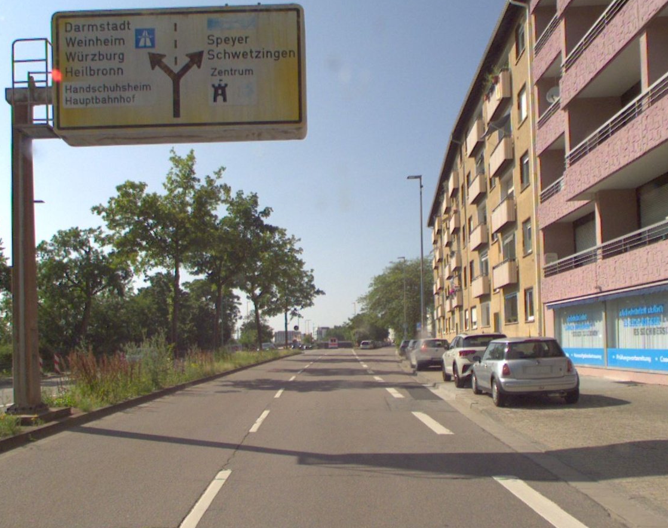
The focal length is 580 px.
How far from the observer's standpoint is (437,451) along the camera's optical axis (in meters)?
7.74

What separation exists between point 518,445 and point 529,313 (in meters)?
17.9

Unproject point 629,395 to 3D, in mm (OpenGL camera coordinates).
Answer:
(6277, -2821, -12471)

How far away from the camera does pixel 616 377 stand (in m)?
16.8

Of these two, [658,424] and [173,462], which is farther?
[658,424]

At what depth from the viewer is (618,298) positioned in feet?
57.8

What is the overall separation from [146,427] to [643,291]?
12429 millimetres

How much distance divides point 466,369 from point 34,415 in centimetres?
1099

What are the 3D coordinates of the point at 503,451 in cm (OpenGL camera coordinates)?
(227, -251, -767)

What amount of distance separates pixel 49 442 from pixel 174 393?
319 inches

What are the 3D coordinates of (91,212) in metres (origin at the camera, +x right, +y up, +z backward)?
(-9.21, 1.88, -21.84)

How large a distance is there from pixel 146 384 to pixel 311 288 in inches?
1930

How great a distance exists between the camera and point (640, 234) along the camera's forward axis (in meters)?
17.9

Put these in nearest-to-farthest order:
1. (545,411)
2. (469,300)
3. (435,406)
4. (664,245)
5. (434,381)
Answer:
(545,411) < (435,406) < (664,245) < (434,381) < (469,300)

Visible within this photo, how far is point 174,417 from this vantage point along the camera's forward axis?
37.0 feet

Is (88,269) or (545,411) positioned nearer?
(545,411)

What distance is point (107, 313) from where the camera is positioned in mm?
51090

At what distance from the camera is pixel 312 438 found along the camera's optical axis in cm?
883

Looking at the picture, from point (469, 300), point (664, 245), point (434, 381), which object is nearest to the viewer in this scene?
point (664, 245)

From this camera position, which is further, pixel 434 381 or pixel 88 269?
pixel 88 269

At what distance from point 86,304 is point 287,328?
2388 cm

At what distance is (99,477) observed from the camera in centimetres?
613

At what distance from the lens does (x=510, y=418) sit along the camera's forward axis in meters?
10.7
